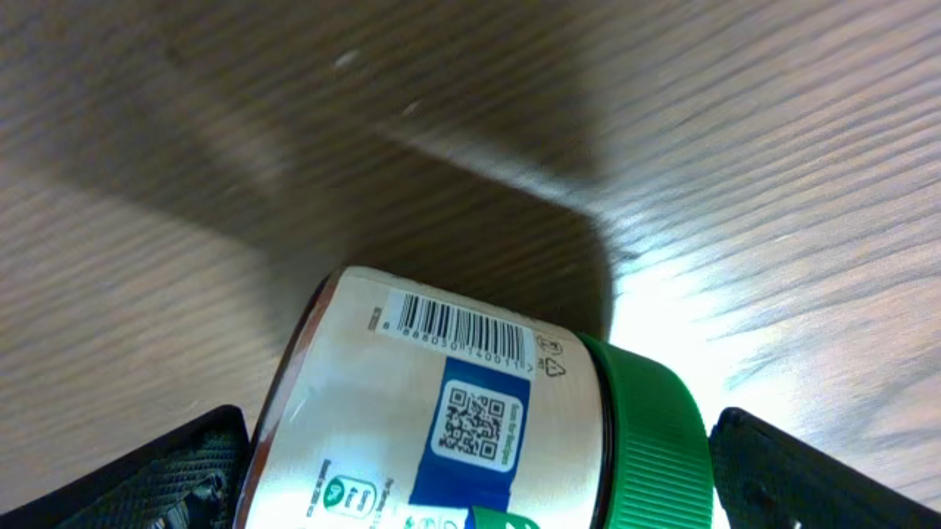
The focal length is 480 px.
Checking: how far is the printed barcode at (491, 343) from my camera right now?
[A] 9 centimetres [B] 6 centimetres [C] 14 centimetres [D] 21 centimetres
Answer:
A
Which horizontal and vertical shift centers the end effector on the printed barcode at (491, 343)? A rough figure will do.
Answer:
right by 0 centimetres, then up by 2 centimetres
